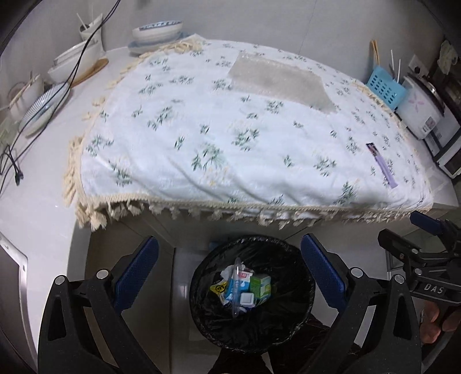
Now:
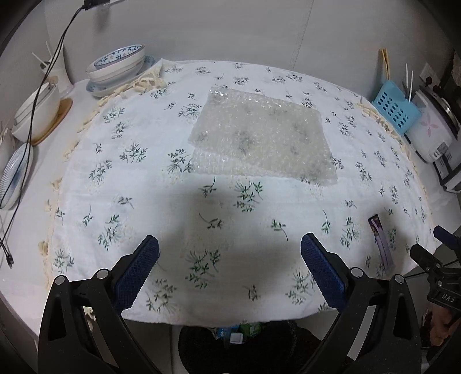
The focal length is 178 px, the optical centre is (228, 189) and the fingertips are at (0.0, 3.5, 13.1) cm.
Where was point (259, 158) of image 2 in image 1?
[278, 90]
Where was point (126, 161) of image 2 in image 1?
[175, 83]
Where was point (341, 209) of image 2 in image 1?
[342, 129]
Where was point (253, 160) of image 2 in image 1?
[275, 90]
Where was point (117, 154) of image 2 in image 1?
[167, 80]
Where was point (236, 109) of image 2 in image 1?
[259, 66]
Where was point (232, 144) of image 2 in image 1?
[258, 81]
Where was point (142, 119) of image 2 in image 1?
[185, 65]
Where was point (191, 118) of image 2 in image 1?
[226, 67]
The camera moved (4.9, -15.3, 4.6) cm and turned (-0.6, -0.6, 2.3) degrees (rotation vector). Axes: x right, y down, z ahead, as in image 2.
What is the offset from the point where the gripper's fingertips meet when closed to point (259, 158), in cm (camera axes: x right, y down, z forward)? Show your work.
Match in image 1: (278, 90)
Lens distortion: too large to triangulate
Estimated depth: about 24.8 cm
Right of the camera = (x - centre x) * depth / focal length = (259 - 228) * 24.8 / 178 = 4.3 cm
Down from the camera = (y - centre y) * depth / focal length = (158 - 189) * 24.8 / 178 = -4.3 cm
Offset = (right, down, depth) - fingertips = (4.3, -4.3, 24.8) - (0.0, 3.5, 13.1) = (4.3, -7.8, 11.7) cm
If I closed now, would that point be between the fingertips? no
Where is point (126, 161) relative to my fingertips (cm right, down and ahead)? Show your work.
Match in image 1: (175, 83)
Lens distortion: too large to triangulate
Estimated depth: about 23.0 cm
Right of the camera: about -15.2 cm
Down from the camera: about -4.2 cm
Offset = (right, down, depth) - fingertips = (-15.2, -4.2, 23.0) - (0.0, 3.5, 13.1) = (-15.2, -7.7, 9.9) cm
If I closed now, would that point be between the fingertips? no
